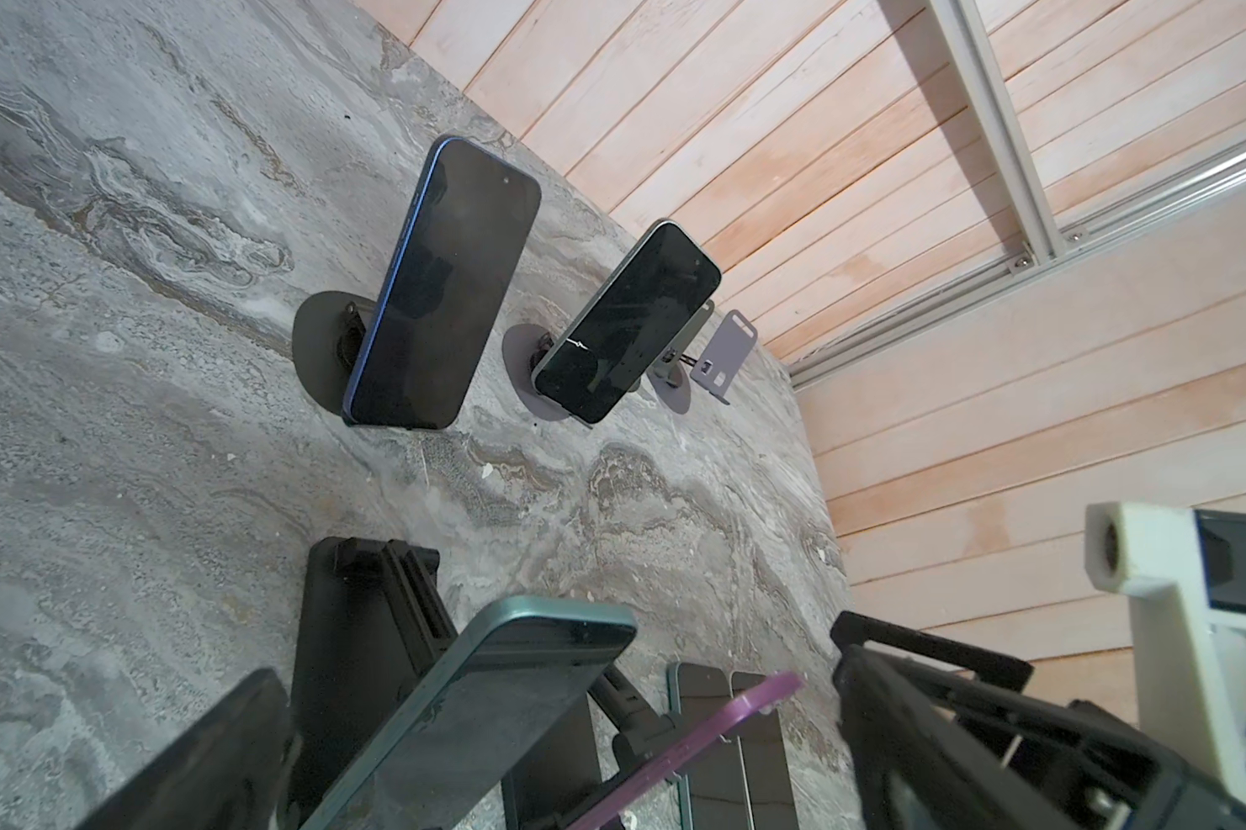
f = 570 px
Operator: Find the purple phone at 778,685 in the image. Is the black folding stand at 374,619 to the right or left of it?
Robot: Left
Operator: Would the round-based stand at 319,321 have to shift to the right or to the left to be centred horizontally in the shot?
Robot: Right
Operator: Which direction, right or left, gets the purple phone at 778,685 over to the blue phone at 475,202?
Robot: Left
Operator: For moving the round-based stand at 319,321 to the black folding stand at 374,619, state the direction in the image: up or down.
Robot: Down
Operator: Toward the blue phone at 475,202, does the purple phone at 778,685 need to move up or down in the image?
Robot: Up
